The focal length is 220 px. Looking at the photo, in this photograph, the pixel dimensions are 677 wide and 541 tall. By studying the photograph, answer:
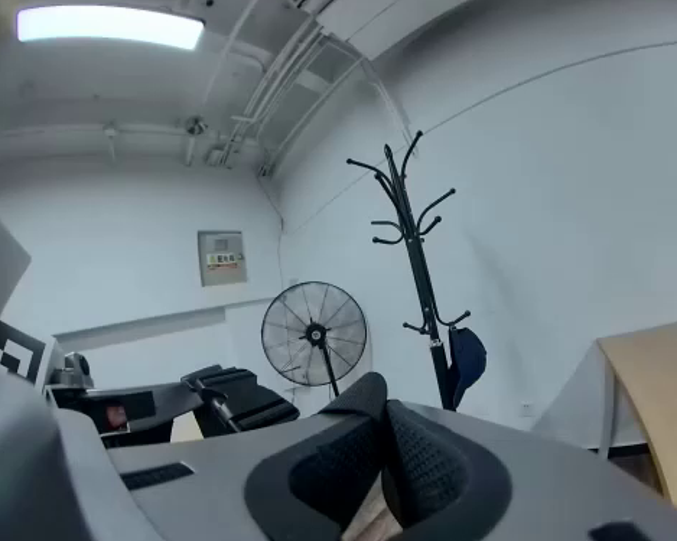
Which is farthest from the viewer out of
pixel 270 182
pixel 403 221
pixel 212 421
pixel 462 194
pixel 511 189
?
pixel 270 182

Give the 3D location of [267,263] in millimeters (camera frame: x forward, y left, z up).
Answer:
(2547, 817, 89)

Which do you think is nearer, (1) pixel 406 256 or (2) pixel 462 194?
(2) pixel 462 194

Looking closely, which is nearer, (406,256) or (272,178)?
(406,256)

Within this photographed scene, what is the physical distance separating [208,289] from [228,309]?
0.941ft

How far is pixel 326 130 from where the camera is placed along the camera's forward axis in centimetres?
206.0

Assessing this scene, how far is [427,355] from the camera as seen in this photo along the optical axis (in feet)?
4.321

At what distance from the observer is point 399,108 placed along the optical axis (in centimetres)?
142.5

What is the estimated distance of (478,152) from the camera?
1.028 metres

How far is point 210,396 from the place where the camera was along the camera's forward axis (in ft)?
0.577

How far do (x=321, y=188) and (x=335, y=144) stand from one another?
43.2 cm

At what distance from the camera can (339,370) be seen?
5.604ft

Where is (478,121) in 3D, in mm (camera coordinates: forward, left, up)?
(1005, -774, 912)

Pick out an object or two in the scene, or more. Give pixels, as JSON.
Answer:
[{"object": "bright tube light", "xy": [110, 25]}]

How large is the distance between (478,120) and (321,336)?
1.848 meters

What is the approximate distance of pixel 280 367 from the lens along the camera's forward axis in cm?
164.2

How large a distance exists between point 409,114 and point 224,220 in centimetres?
210.0

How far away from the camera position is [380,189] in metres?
1.587
